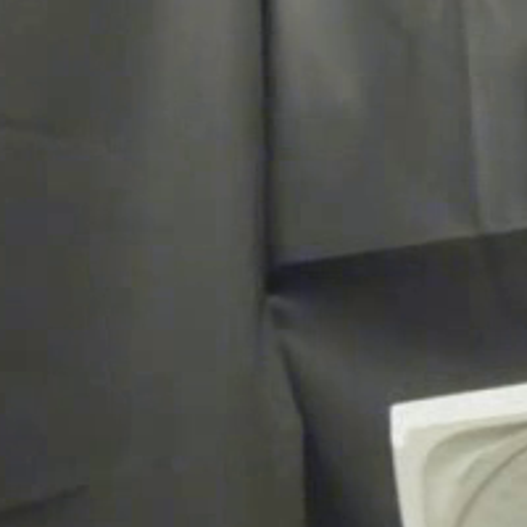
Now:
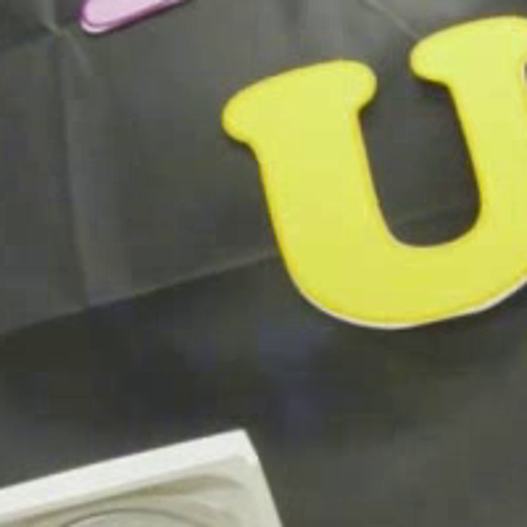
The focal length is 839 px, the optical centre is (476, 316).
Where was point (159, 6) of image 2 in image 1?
out of view
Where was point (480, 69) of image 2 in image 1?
out of view
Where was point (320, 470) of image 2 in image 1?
out of view
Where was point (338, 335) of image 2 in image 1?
out of view
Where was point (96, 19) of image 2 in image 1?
out of view
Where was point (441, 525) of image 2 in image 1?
out of view
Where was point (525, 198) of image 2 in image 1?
out of view
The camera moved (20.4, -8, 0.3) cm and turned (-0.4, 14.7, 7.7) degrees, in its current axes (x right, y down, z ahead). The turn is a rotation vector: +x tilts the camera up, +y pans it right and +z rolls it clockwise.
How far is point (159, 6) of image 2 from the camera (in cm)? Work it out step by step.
Match in image 1: out of view, so can't triangulate
Depth by eye ≈ 91.2 cm
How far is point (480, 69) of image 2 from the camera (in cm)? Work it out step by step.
Match in image 1: out of view, so can't triangulate
Depth by eye ≈ 83.2 cm
